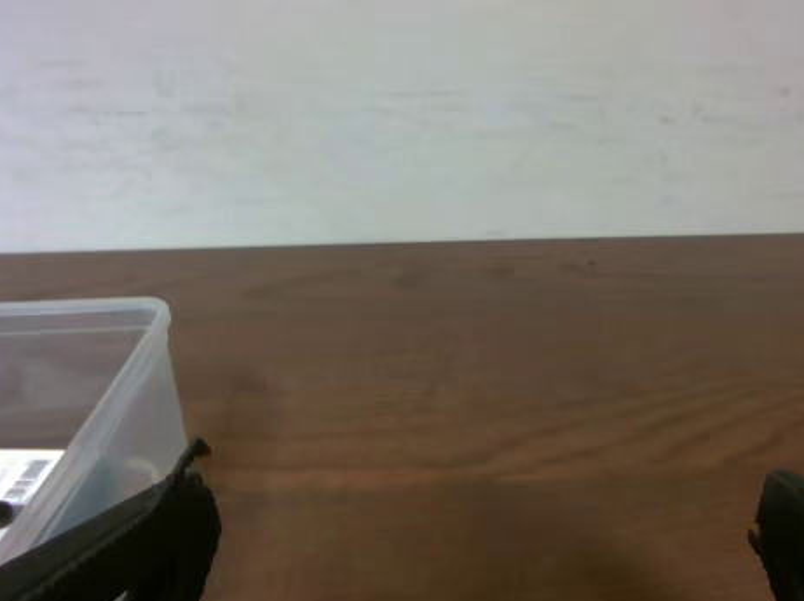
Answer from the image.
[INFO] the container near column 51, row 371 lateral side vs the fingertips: Left
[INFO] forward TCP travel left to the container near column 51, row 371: 0.197m
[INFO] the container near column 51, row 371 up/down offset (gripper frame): 0.090m down
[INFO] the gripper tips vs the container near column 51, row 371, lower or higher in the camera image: Lower
